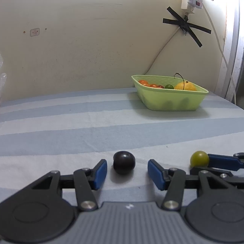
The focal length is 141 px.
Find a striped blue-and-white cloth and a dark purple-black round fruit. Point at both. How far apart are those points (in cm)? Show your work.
Striped blue-and-white cloth: pixel (69, 136), depth ≈ 20.7 cm
Dark purple-black round fruit: pixel (124, 164), depth ≈ 14.7 cm
Difference across the image ≈ 9.2 cm
Depth difference = 20.7 - 14.7 = 6.0 cm
Straight-line distance = √(difference across the image² + depth difference²) = √(9.2² + 6.0²) = 11.0 cm
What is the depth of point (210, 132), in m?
0.238
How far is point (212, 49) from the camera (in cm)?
44.8
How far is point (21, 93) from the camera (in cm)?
35.8
